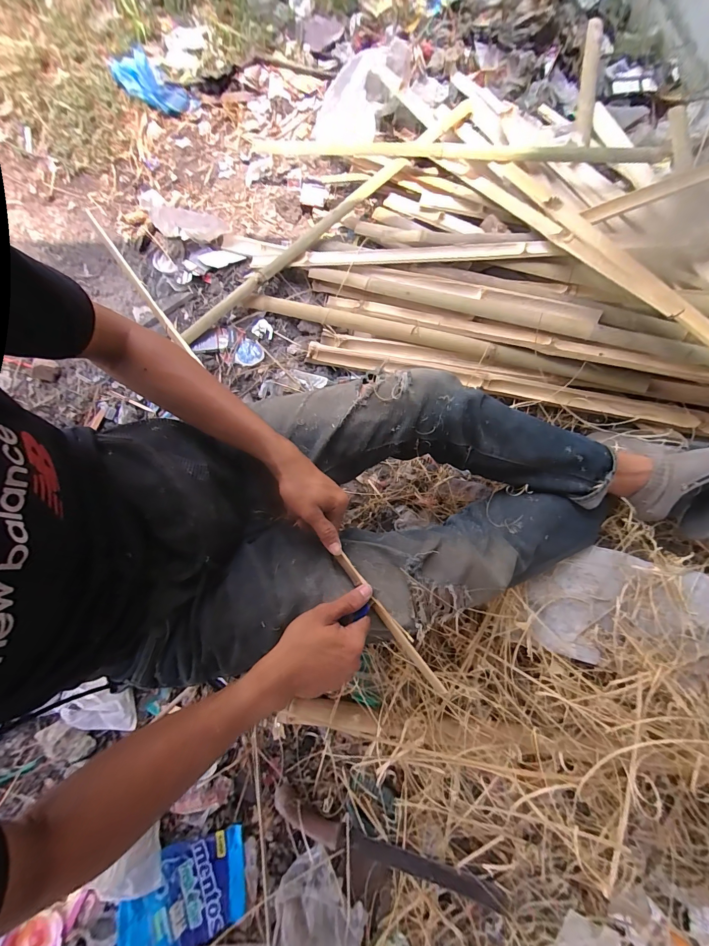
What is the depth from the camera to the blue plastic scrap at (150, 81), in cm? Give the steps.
Edge pixels: (113, 58), (176, 116)
Real span across the view ≈ 23.8 cm
Span in the image = √((176 - 113)² + (116 - 58)²) = 86 px
Focal length ≈ 330 px
Distance = focal length × real span / span in the image = 330 × 23.8 / 86 = 91.3 cm
